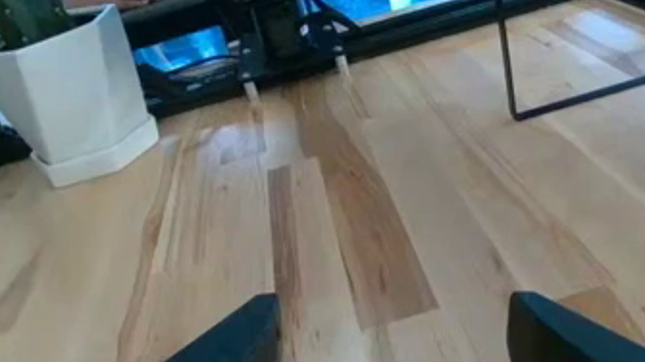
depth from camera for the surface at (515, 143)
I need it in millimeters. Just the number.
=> 462
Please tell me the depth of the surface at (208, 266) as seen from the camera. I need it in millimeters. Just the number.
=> 425
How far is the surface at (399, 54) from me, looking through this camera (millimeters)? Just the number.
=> 717
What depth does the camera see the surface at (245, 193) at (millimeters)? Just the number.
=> 507
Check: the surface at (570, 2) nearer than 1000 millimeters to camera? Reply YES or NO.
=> YES
